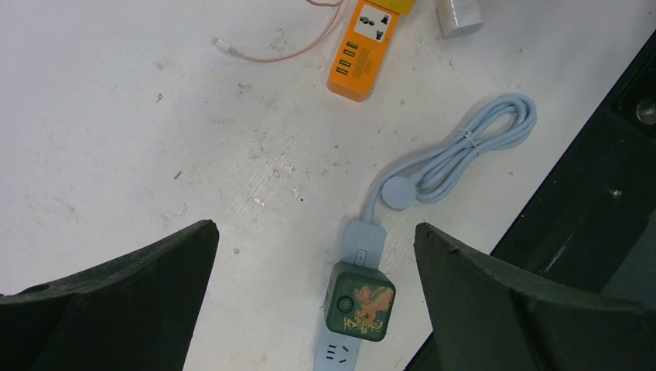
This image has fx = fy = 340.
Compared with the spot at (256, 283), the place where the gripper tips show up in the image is higher.
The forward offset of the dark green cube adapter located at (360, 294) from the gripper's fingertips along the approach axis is 37 millimetres.
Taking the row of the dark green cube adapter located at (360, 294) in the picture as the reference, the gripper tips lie above it.
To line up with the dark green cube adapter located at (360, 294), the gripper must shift right.
